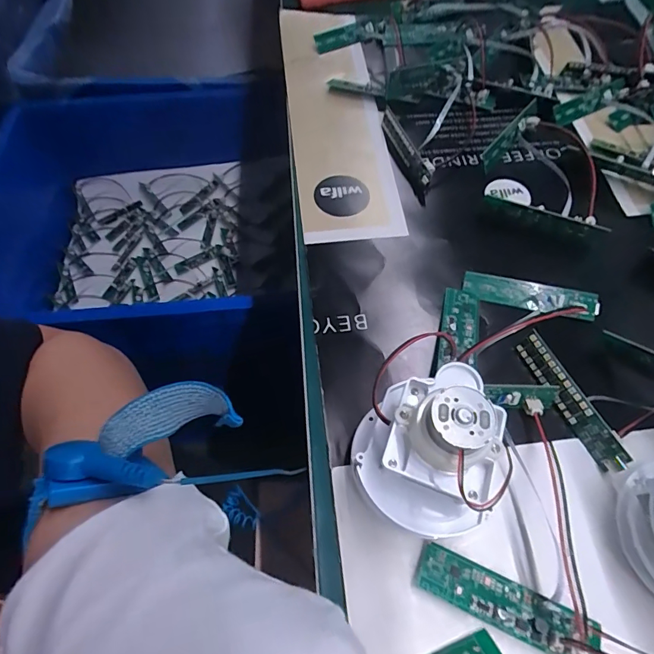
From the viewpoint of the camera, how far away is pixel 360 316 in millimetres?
273

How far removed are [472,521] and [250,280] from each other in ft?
1.822

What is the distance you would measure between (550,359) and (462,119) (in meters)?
0.233

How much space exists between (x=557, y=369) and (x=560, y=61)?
353 millimetres

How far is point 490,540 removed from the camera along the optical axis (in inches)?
8.62

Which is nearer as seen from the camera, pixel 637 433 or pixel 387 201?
pixel 637 433

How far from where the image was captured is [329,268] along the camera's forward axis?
29.2 centimetres

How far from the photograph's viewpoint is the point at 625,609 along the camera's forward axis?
200 mm

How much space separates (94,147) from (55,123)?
0.233 feet

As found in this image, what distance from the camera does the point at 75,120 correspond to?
76.0cm

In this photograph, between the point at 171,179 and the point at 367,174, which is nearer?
the point at 367,174

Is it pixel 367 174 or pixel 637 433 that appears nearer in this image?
pixel 637 433

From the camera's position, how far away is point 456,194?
33.1 cm

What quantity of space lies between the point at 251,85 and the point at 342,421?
670 millimetres

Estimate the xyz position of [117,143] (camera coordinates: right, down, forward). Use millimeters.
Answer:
(-396, -347, 802)

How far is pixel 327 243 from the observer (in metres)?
0.303

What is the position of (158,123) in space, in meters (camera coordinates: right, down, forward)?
(-0.285, -0.344, 0.719)

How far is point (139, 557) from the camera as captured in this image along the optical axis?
0.111 metres

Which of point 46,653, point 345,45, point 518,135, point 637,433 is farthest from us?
point 345,45

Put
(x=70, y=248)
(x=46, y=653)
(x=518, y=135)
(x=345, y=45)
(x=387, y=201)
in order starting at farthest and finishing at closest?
(x=70, y=248), (x=345, y=45), (x=518, y=135), (x=387, y=201), (x=46, y=653)

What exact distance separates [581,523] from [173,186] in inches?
29.17

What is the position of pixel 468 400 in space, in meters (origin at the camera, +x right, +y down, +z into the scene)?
(0.053, 0.028, 0.159)

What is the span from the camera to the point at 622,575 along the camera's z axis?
0.209 m
